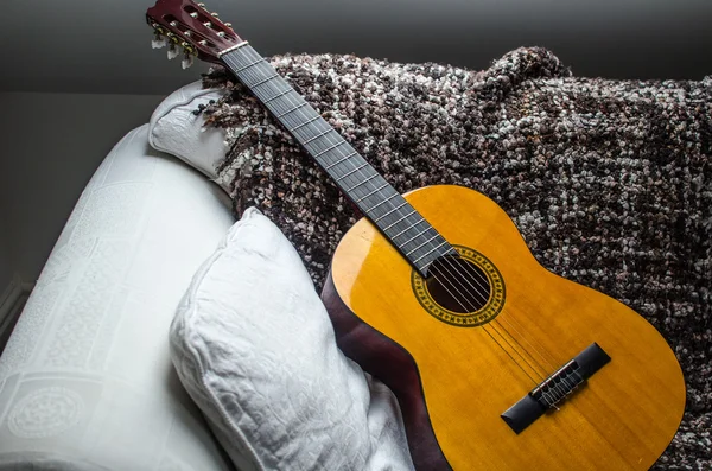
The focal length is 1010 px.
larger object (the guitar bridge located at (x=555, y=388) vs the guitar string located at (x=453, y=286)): The guitar string.
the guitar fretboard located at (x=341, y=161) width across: 0.05 metres.
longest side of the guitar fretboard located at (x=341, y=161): 0.44 metres.
